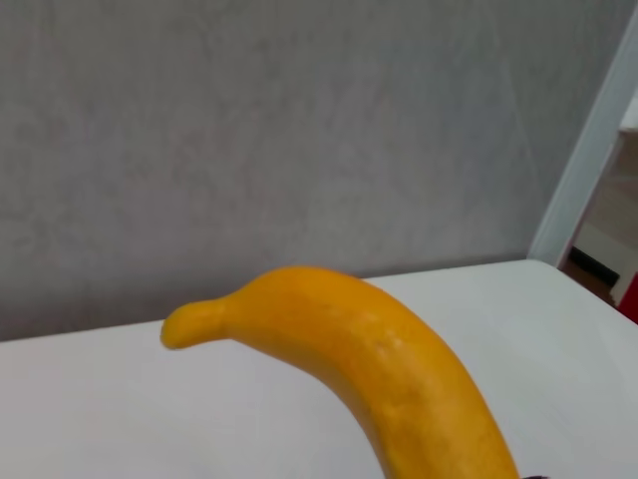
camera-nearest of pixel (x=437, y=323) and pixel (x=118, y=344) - Pixel (x=118, y=344).
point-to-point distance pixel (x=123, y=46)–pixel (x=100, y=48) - 1.6 cm.
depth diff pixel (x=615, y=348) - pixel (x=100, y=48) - 22.2 cm.
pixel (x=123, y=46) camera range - 45.7 cm.
